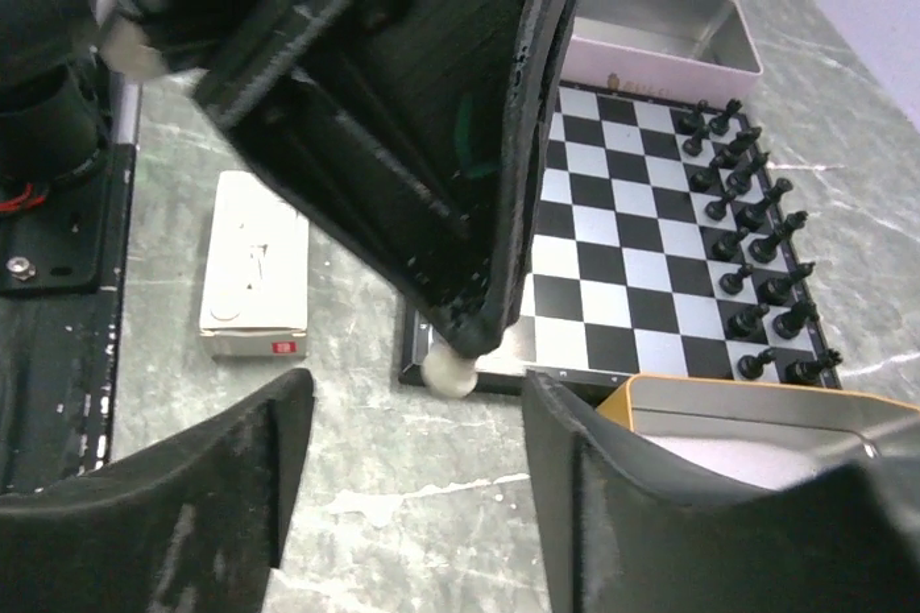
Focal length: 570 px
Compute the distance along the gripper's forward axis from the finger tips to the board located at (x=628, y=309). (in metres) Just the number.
0.155

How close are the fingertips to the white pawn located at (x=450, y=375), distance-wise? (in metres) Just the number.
0.009

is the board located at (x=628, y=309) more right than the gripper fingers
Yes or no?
Yes.

